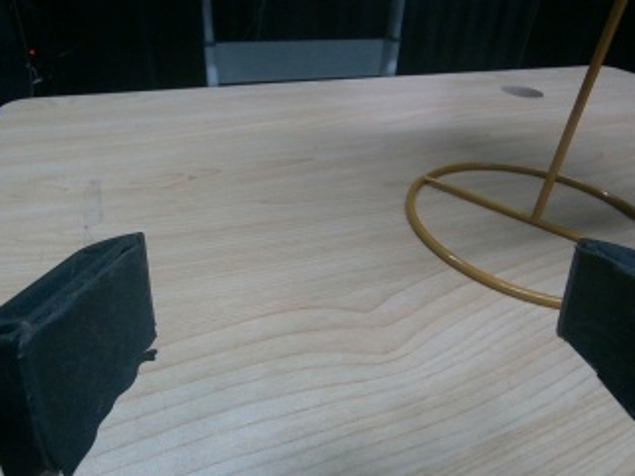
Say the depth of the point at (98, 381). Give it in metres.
About 0.071 m from the camera.
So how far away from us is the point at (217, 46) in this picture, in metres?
About 1.607 m from the camera.
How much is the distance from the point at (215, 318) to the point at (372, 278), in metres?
0.081 m
